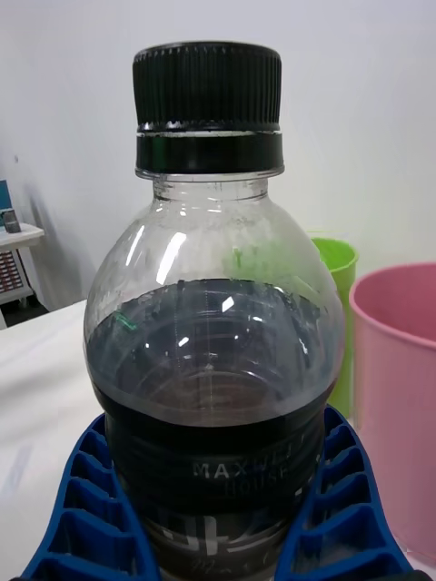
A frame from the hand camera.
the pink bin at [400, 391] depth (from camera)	0.256 m.
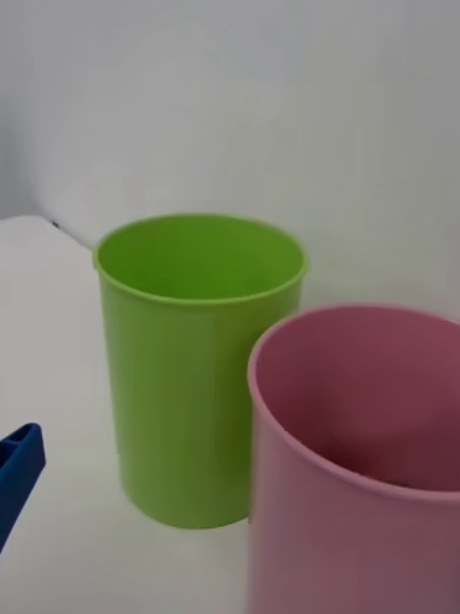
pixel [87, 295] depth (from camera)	0.818 m.
